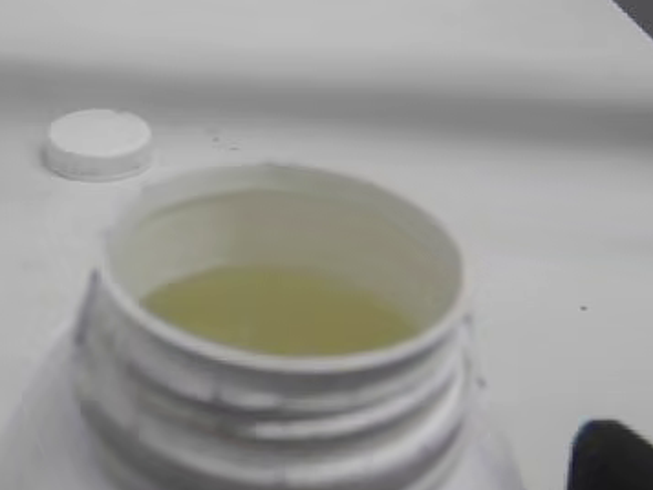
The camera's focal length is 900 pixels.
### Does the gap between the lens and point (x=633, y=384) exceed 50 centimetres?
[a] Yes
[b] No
[b]

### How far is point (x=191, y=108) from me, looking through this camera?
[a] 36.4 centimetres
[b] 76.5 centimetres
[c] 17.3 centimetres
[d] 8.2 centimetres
[a]

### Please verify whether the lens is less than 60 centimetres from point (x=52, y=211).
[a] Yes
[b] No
[a]

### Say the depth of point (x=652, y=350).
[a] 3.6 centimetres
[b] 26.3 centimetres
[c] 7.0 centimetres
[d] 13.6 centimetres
[b]

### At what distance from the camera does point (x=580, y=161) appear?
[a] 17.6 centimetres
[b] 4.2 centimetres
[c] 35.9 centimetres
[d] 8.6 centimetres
[c]

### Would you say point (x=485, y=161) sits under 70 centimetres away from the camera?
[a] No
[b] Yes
[b]

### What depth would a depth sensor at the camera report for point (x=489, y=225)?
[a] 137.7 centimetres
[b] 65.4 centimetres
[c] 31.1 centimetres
[c]

